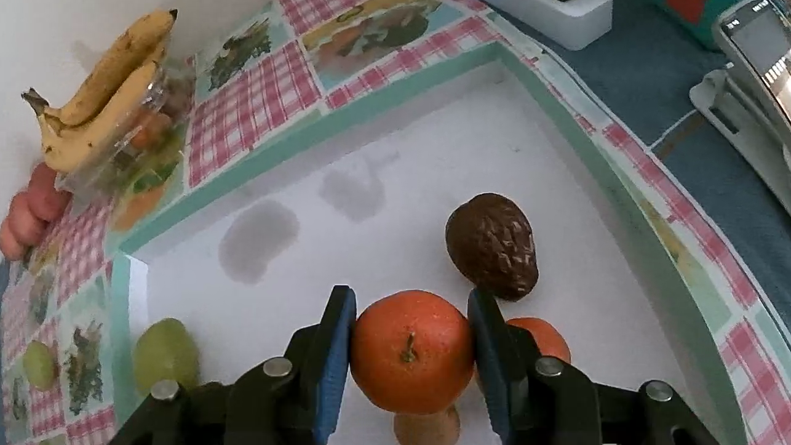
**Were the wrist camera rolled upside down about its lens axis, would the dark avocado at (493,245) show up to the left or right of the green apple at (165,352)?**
Left.

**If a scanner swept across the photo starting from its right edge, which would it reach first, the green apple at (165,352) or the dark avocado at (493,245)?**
The dark avocado.

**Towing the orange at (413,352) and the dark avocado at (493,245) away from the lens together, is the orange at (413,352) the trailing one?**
Yes.

